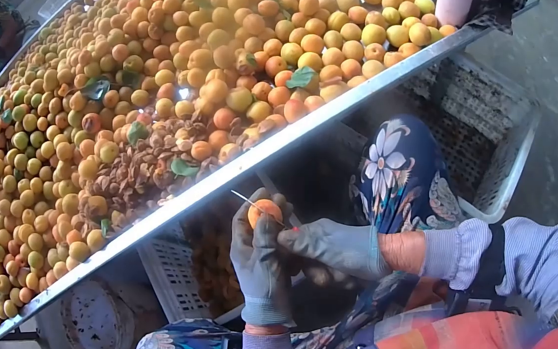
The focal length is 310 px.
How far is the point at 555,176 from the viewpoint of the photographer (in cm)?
68.8

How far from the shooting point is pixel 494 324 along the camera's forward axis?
19.0 centimetres

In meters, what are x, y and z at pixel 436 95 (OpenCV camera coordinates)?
(0.476, -0.238, 0.812)

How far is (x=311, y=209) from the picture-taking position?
0.89 meters

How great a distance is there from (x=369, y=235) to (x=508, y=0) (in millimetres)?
539

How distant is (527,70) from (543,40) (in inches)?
12.68

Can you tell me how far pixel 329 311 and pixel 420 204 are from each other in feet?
2.06

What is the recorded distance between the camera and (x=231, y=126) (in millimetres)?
470

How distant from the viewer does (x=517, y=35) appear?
0.87m

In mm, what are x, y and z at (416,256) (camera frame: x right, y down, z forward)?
(141, 86, 286)

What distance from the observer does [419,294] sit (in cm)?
35.2

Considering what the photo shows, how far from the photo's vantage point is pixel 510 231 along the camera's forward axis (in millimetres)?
246

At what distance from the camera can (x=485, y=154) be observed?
2.527 feet

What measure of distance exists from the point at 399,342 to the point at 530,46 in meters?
1.27

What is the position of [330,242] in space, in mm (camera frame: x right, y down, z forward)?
(53, 71, 308)

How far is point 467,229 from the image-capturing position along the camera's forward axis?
0.896 ft
